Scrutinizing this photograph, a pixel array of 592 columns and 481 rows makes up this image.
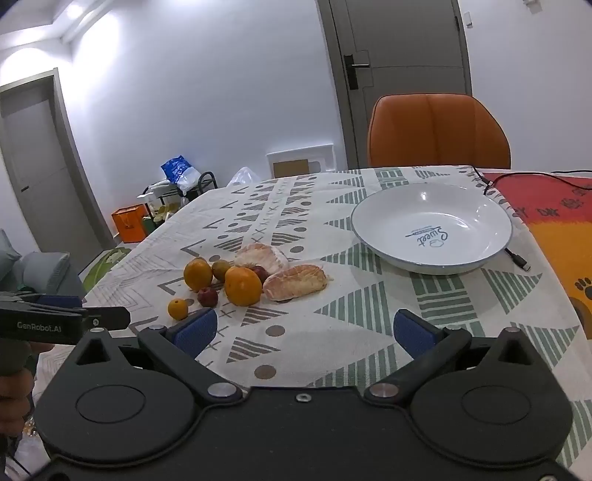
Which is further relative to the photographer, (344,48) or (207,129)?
(207,129)

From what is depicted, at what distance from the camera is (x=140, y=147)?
1.951 metres

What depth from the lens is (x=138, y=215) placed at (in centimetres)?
216.1

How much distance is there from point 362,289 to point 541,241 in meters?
0.276

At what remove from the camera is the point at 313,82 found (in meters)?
1.524

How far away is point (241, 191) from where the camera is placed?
0.629 metres

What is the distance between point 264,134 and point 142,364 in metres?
1.878

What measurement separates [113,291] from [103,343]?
1.283ft

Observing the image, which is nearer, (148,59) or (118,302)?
(118,302)

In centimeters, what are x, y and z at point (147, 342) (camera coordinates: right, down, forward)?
(-4.9, 3.1, 7.3)

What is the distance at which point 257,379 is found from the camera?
21.0 cm

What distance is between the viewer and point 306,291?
0.293 meters

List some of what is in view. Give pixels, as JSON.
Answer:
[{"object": "black cable", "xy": [516, 259]}]

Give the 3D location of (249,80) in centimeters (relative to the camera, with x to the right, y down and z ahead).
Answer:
(-36.0, -108.4, 157.1)

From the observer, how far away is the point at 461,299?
240 mm

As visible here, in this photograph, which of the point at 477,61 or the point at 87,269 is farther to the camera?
the point at 87,269

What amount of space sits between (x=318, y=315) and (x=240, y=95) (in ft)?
5.895

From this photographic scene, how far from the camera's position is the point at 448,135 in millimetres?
740
